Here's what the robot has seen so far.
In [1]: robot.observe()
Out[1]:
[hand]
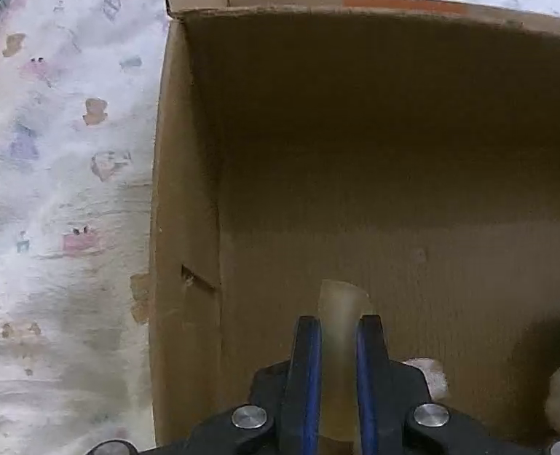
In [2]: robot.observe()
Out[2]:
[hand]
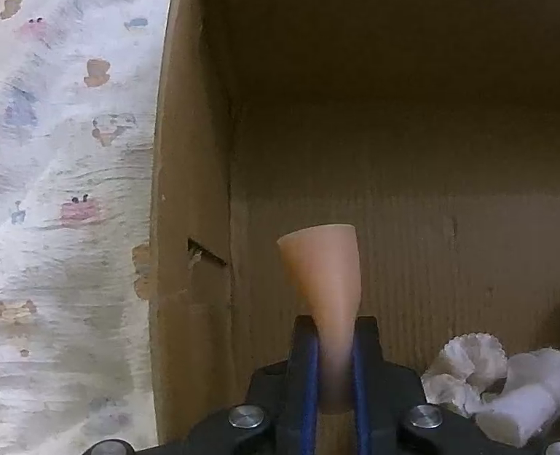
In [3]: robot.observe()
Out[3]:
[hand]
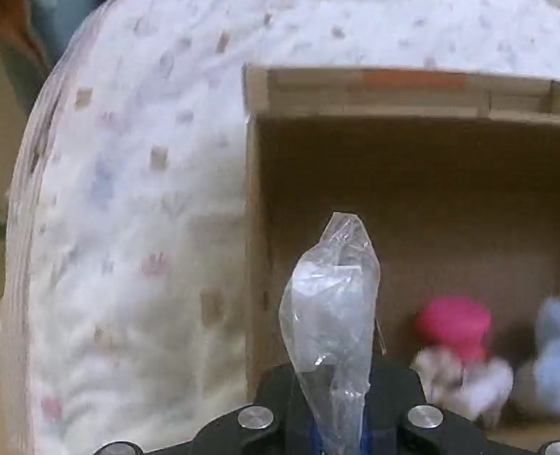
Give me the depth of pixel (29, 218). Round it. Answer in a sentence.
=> The photo places pixel (29, 218) at a depth of 14in.
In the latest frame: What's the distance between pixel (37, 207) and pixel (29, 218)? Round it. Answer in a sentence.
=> The Euclidean distance from pixel (37, 207) to pixel (29, 218) measures 1in.
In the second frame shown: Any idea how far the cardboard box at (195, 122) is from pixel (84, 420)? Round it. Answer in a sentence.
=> As the crow flies, the cardboard box at (195, 122) to pixel (84, 420) is 6in.
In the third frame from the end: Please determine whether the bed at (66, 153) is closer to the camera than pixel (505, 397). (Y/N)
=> N
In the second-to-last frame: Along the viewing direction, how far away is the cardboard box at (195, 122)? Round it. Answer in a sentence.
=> Looking through the camera, the cardboard box at (195, 122) is about 5in away.
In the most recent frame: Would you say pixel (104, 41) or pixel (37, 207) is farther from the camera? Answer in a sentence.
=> Of the pair pixel (104, 41) and pixel (37, 207), the one farther out is pixel (104, 41).
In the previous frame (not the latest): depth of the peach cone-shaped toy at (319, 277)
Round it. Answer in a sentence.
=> The photo places the peach cone-shaped toy at (319, 277) at a depth of 5in.
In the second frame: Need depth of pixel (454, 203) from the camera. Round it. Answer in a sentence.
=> Pixel (454, 203) has a depth from the camera of 8in.
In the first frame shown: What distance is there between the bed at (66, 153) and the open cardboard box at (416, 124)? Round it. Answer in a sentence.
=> The segment joining the bed at (66, 153) and the open cardboard box at (416, 124) has a length of 9in.
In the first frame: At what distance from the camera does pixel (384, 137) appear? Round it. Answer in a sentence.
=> From the lens, pixel (384, 137) is about 9in away.
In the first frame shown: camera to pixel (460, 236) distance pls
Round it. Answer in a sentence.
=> The depth of pixel (460, 236) is 9in.
